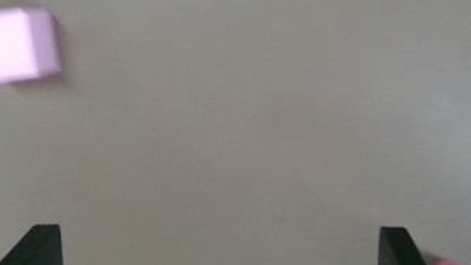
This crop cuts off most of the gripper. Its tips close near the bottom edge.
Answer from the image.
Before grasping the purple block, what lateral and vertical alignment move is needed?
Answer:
left: 0.219m; up: 0.044m
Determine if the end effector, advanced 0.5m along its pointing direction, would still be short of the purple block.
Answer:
no
